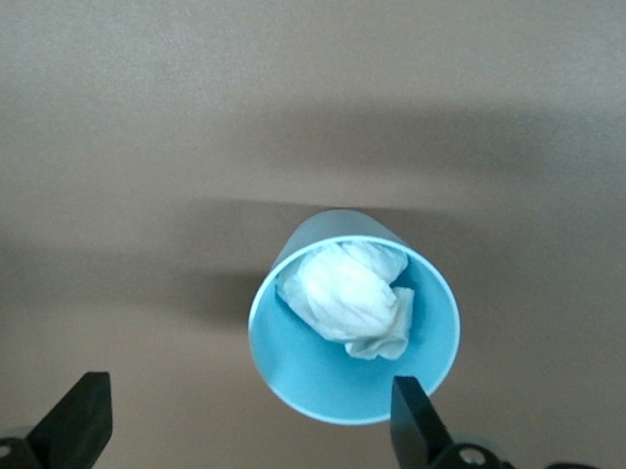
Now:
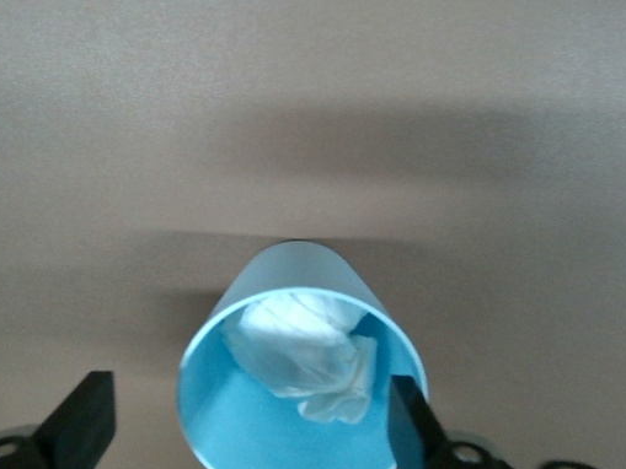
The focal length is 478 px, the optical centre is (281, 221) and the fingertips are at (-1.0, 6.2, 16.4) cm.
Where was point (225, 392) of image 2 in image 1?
[283, 336]
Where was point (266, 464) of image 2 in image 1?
[319, 393]
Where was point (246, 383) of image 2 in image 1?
[300, 328]
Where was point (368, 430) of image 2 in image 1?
[407, 365]
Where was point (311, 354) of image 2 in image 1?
[357, 301]
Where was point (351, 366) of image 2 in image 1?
[391, 312]
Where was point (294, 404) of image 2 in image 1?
[342, 345]
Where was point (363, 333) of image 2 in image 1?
[402, 285]
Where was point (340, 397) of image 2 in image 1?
[381, 339]
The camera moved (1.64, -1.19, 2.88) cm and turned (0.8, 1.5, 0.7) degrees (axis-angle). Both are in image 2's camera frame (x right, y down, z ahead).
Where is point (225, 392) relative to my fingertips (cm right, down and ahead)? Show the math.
Match in image 1: (283, 336)
Lens distortion: small
Without the rotation = (283, 336) rotated by (-0.8, -1.5, -0.7) degrees = (272, 343)
Shift in y = 343 - 392 = -49 px
Pixels from centre = 343 - 221 = 122 px
Depth = (focal length * move down - pixels from centre * move ahead) / shift = (478 * (-1.19) - 122 * 2.88) / (-49) = (-568.82 - 351.36) / (-49) = -920.18 / (-49) = 18.8 cm
Right of the camera = (x - centre x) * depth / focal length = (225 - 281) * 18.8 / 478 = -2.2 cm
Down from the camera = (y - centre y) * depth / focal length = (392 - 221) * 18.8 / 478 = 6.7 cm
Offset = (right, down, depth) - fingertips = (-2.2, 6.7, 18.8) - (-1.0, 6.2, 16.4) = (-1.2, 0.5, 2.4) cm
Is that point where the fingertips would close? no
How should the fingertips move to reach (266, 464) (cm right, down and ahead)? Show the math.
Match in image 1: (319, 393)
Lens distortion: small
Without the rotation = (319, 393) rotated by (-0.8, -1.5, -0.7) degrees = (309, 400)
Shift in y = 400 - 464 = -64 px
Pixels from centre = 400 - 221 = 179 px
Depth = (focal length * move down - pixels from centre * move ahead) / shift = (478 * (-1.19) - 179 * 2.88) / (-64) = (-568.82 - 515.52) / (-64) = -1084.34 / (-64) = 16.9 cm
Right of the camera = (x - centre x) * depth / focal length = (266 - 281) * 16.9 / 478 = -0.5 cm
Down from the camera = (y - centre y) * depth / focal length = (464 - 221) * 16.9 / 478 = 8.6 cm
Offset = (right, down, depth) - fingertips = (-0.5, 8.6, 16.9) - (-1.0, 6.2, 16.4) = (0.5, 2.4, 0.5) cm
Is that point where the fingertips would close? no
